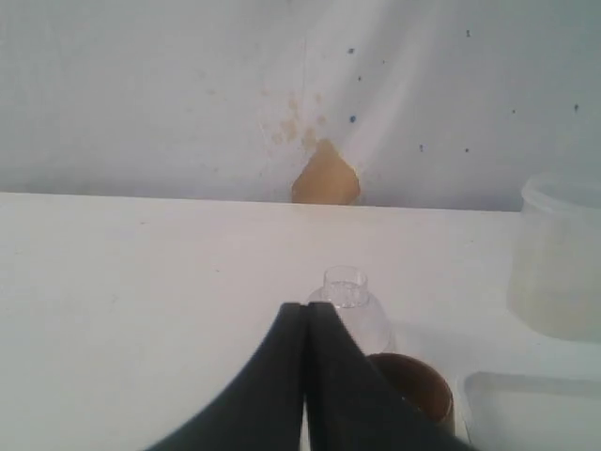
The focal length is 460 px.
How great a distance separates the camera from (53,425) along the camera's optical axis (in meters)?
0.35

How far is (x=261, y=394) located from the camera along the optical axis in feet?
0.24

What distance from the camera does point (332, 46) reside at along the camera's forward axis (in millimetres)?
728

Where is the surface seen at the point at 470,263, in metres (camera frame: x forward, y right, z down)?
(0.594, 0.218, 0.075)

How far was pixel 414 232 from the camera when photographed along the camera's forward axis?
0.68 meters

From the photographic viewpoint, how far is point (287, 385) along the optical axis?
78 mm

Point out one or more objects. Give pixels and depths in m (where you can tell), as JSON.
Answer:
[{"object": "clear domed lid", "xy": [352, 304]}, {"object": "wooden cup", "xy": [418, 389], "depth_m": 0.303}]

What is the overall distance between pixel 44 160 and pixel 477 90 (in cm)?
74.2

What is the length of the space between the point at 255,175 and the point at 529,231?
473 millimetres

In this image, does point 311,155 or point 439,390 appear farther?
point 311,155

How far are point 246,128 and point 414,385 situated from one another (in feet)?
1.85

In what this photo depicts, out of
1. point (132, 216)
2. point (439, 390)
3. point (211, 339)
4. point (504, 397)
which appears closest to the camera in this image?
point (439, 390)

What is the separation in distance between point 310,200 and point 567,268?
46.3 centimetres

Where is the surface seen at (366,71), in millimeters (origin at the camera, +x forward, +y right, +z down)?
(740, 107, -212)

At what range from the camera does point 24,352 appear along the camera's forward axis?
42.6 centimetres

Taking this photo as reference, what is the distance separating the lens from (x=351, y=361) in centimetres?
8.6

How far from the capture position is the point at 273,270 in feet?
1.88

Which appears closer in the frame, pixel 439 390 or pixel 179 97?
pixel 439 390
